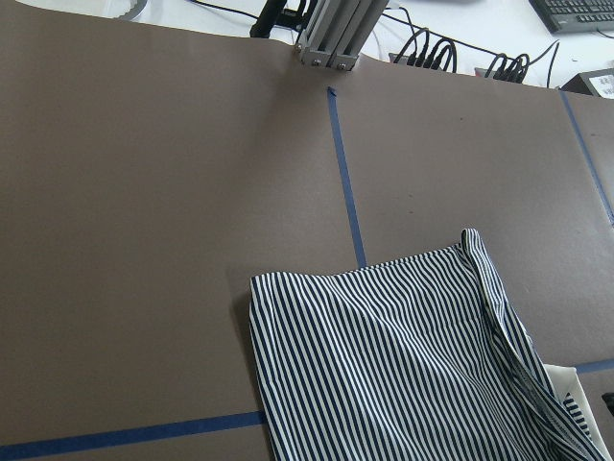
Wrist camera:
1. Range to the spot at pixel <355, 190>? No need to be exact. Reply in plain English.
Around 0.48 m.
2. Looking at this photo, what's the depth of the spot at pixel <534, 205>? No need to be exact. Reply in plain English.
Approximately 0.57 m.
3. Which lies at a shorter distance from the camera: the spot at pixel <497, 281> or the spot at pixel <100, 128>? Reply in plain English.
The spot at pixel <100, 128> is the nearer one.
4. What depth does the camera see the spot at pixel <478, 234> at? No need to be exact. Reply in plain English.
Around 0.51 m.
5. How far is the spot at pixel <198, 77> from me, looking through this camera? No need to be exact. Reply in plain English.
The depth is 0.47 m.
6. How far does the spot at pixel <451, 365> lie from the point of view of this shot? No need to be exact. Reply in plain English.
I'd say 0.43 m.
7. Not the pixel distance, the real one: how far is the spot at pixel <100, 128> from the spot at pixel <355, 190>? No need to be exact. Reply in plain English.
0.26 m or so.
